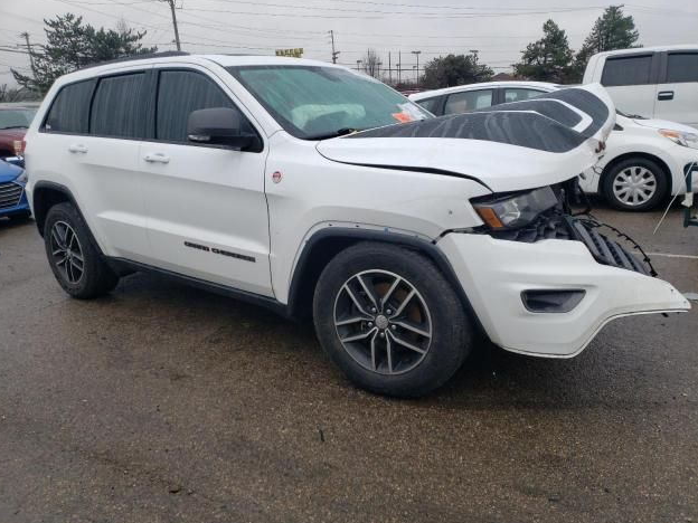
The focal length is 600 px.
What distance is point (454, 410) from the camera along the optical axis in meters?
2.98

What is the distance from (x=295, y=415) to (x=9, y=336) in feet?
8.17

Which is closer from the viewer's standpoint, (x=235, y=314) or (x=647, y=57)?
(x=235, y=314)

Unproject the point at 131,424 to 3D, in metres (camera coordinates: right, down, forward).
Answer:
(-1.09, 0.82, 2.98)

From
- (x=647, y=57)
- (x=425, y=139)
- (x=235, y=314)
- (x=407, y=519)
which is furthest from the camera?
(x=647, y=57)

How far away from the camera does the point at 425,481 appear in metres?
2.47

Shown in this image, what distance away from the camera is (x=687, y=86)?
916 cm

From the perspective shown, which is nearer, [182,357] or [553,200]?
[553,200]

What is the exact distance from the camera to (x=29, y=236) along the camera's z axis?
8055 mm

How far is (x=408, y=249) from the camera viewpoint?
111 inches

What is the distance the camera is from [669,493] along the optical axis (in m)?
2.31

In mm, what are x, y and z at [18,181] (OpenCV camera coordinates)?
(-4943, -1196, 8907)

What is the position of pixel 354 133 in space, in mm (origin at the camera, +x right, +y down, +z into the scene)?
(28, -713, 3320)

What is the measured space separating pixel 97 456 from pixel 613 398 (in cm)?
251

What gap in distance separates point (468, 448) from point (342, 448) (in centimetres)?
56

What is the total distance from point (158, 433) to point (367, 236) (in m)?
1.39

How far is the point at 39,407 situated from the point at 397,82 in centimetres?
5199

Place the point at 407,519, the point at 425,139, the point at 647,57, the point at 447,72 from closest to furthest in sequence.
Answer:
the point at 407,519 → the point at 425,139 → the point at 647,57 → the point at 447,72

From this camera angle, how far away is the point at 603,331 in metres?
3.84

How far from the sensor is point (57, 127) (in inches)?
187

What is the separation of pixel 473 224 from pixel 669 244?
4.25 m

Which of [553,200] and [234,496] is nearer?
[234,496]

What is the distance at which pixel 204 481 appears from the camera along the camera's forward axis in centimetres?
252
